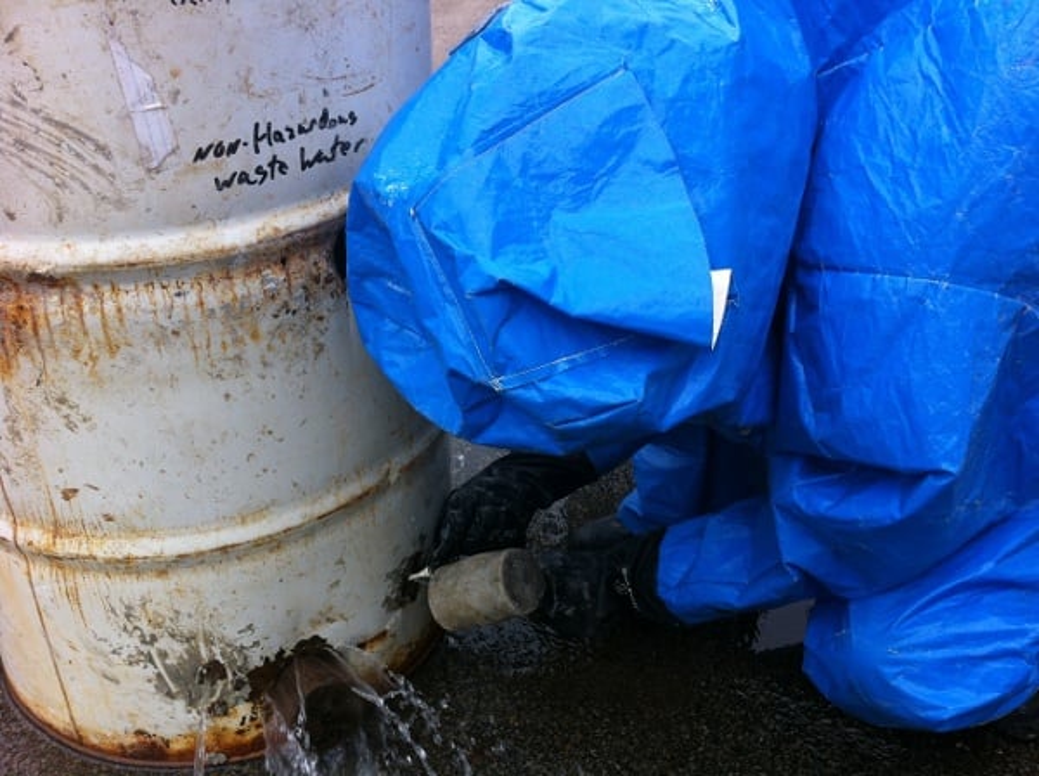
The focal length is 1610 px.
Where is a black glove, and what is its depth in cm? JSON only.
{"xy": [504, 503], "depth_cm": 197.3}
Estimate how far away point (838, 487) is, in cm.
159.6
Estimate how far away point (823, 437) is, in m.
1.55
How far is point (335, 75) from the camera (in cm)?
158.7
